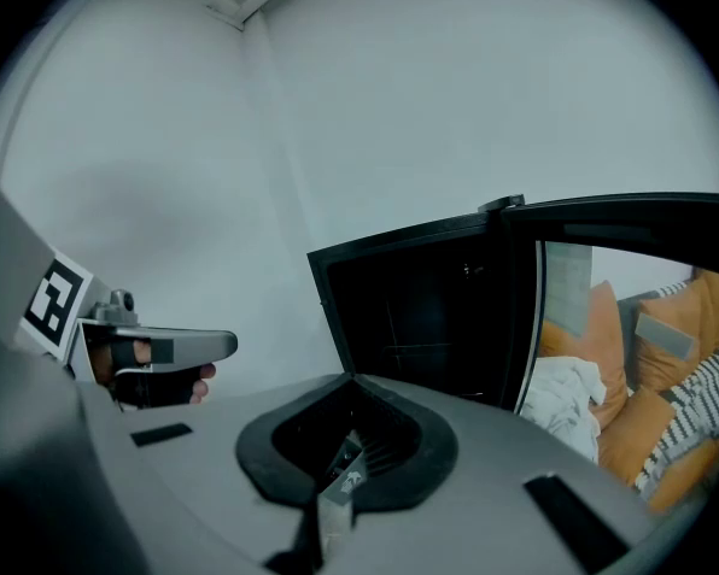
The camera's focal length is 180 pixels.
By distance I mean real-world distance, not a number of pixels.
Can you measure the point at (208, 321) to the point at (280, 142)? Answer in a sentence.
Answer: The segment joining the point at (208, 321) and the point at (280, 142) has a length of 74.7 centimeters.
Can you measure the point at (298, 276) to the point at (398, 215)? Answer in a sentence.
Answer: The segment joining the point at (298, 276) and the point at (398, 215) has a length of 47.4 centimeters.
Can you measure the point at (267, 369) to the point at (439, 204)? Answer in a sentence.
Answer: The segment joining the point at (267, 369) and the point at (439, 204) has a length of 82.6 centimeters.
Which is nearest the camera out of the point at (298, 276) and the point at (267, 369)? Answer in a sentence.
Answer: Looking at the point at (298, 276) and the point at (267, 369), the camera sits closer to the point at (267, 369).
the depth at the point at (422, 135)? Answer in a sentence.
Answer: The depth at the point at (422, 135) is 47.6 centimeters.
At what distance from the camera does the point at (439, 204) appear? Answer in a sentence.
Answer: From the look of it, the point at (439, 204) is 53.6 centimeters from the camera.
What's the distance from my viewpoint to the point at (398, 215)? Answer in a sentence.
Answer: Along the camera's viewing axis, the point at (398, 215) is 59.4 centimeters out.
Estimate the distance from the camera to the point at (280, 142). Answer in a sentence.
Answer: The picture puts the point at (280, 142) at a depth of 61.6 centimeters.
